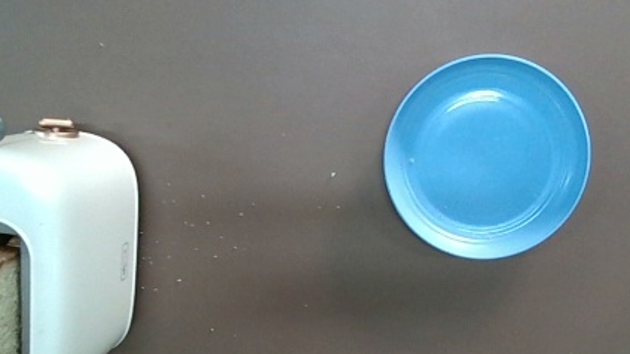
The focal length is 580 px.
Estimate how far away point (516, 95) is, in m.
0.558
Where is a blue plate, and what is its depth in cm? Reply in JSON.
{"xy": [489, 136], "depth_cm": 56.8}
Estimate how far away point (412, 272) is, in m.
0.606
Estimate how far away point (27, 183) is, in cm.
42.6
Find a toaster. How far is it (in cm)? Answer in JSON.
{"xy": [52, 186], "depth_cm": 43.7}
